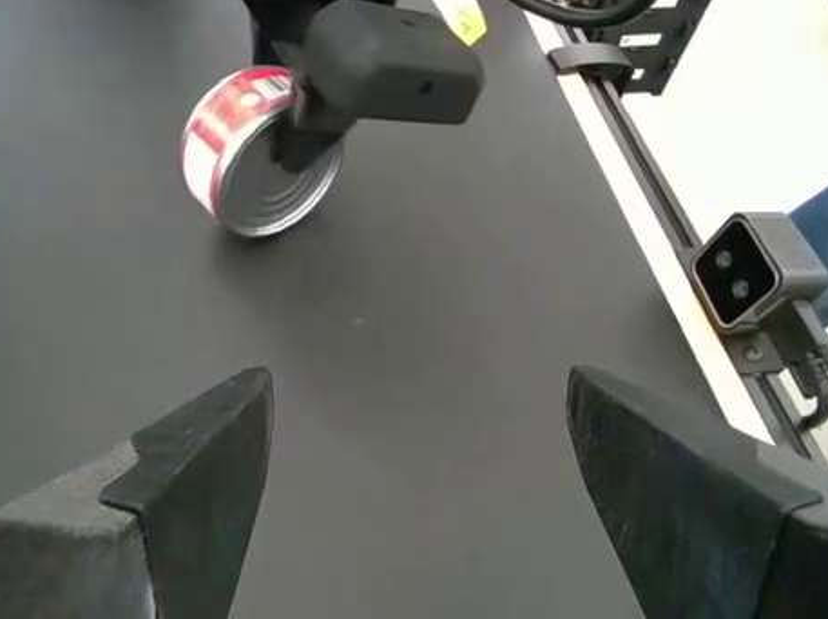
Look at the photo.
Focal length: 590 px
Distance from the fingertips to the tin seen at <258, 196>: 0.218 metres.
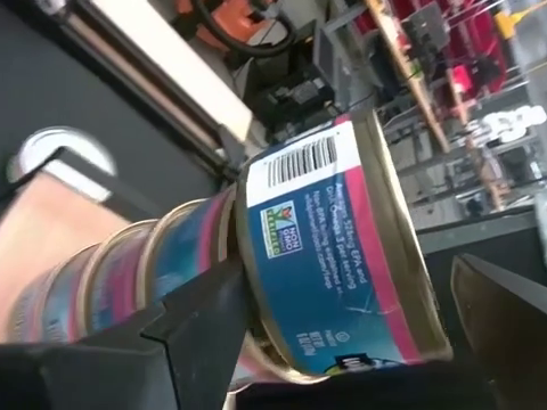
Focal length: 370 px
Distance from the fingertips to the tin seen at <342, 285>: 0.020 metres.
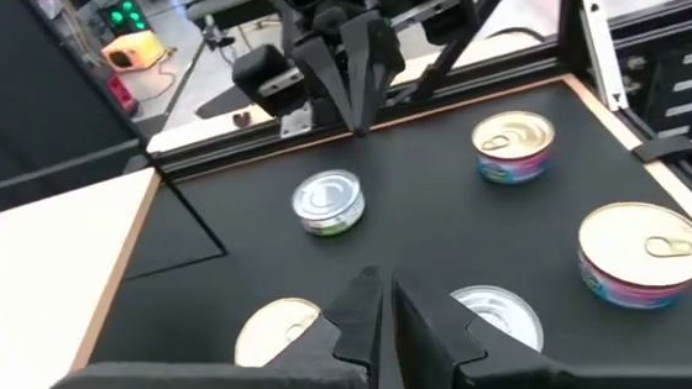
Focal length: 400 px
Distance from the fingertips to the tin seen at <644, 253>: 0.321 metres.
